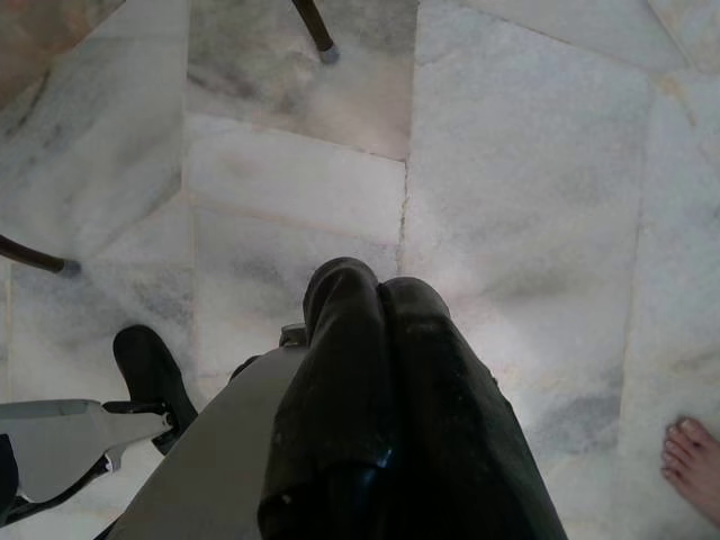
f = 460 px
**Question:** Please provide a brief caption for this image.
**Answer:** Black gripper above a pale stone floor

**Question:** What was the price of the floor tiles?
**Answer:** The price of the floor tiles cannot be determined from the photo.

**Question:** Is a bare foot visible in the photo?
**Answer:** Yes, a bare foot is visible.

**Question:** If I drew a straight line from the surface at <224, 339> to the surface at <128, 143>, how long would it be?
**Answer:** Roughly 29.9 centimetres

**Question:** Estimate the distance from the camera to the floor at <530, 169>.
**Answer:** Roughly 61.3 centimetres

